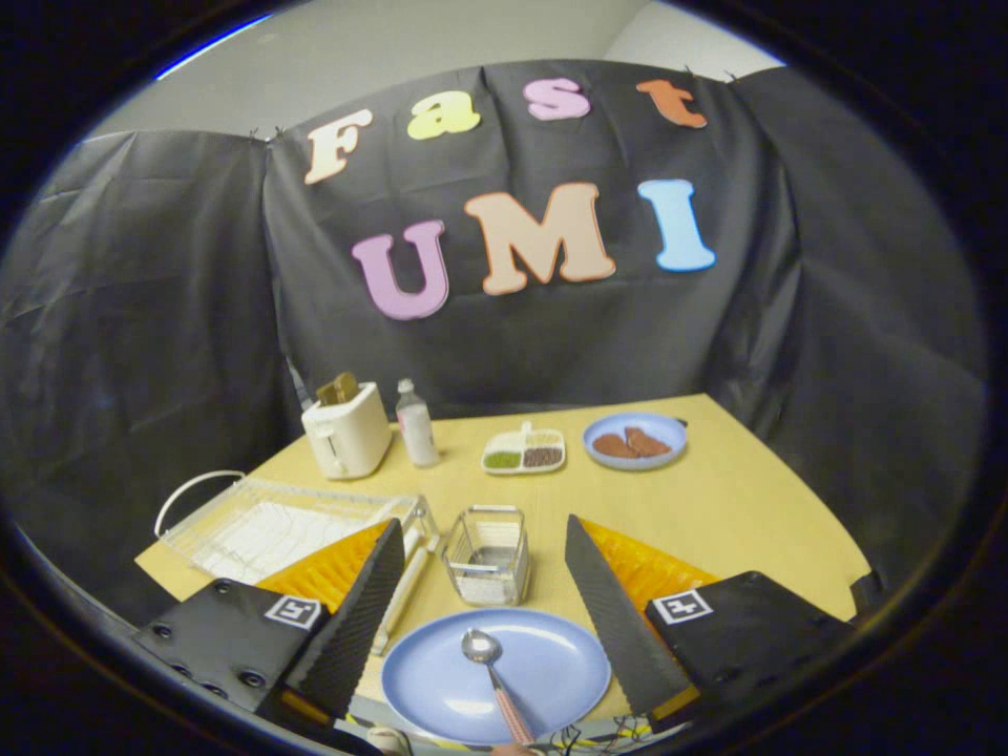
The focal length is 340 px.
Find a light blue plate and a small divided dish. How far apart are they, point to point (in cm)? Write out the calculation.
Light blue plate: pixel (658, 426), depth: about 63.3 cm
Small divided dish: pixel (528, 449), depth: about 64.8 cm
Difference across the image: about 27.0 cm
Depth difference = 64.8 - 63.3 = 1.5 cm
Straight-line distance = sqrt(difference across the image^2 + depth difference^2) = sqrt(27.0^2 + 1.5^2) = 27.0 cm
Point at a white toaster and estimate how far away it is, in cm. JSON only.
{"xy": [345, 426], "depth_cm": 63.9}
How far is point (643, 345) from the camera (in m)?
0.848
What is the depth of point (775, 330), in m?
0.701
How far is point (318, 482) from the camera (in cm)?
66.8
